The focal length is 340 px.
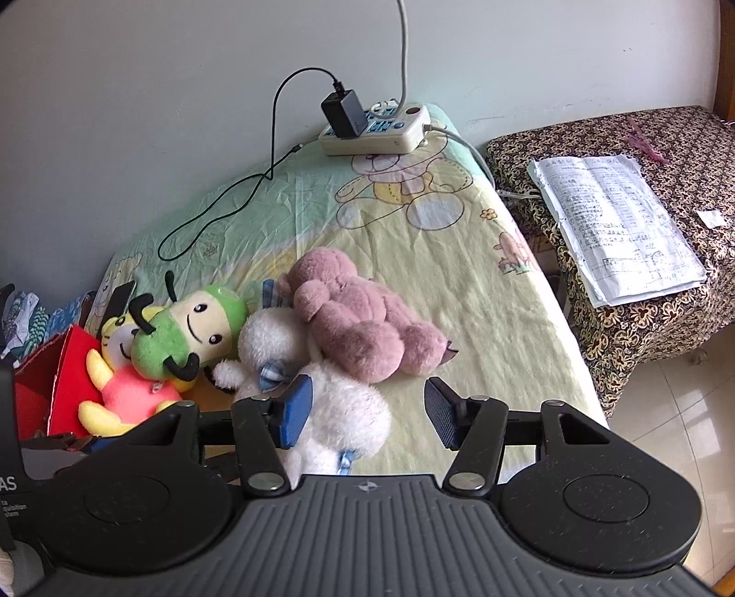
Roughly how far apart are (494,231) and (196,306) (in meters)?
0.294

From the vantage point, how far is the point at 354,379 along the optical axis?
8.26 inches

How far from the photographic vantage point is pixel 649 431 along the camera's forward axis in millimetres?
645

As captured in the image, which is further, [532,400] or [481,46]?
[481,46]

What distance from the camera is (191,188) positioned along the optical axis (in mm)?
588

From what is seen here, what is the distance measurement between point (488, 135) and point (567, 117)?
0.643 ft

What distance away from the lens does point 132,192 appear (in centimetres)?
55.7

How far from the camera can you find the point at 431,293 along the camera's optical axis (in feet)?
0.999

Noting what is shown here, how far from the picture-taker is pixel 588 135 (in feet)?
1.731

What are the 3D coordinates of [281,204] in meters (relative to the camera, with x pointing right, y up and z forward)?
(-0.127, 0.136, 0.472)

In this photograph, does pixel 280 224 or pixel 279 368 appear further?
pixel 280 224

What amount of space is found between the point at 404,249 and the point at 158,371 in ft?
0.879

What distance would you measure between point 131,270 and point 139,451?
652mm

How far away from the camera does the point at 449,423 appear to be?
4.07 inches

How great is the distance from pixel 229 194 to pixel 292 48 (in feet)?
0.911

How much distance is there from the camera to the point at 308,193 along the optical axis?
1.528 feet

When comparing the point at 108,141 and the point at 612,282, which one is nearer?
the point at 612,282

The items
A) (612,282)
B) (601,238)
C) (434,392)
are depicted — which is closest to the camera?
(434,392)

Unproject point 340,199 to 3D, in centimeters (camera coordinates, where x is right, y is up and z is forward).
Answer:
(-3.8, 12.8, 42.9)

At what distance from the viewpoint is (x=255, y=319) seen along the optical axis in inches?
10.17

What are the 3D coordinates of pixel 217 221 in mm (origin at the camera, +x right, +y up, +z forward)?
(-253, 128, 519)

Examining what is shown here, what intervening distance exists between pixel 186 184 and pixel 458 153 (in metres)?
0.509

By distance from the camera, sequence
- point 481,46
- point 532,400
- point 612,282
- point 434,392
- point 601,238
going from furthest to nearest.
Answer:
1. point 481,46
2. point 601,238
3. point 612,282
4. point 532,400
5. point 434,392
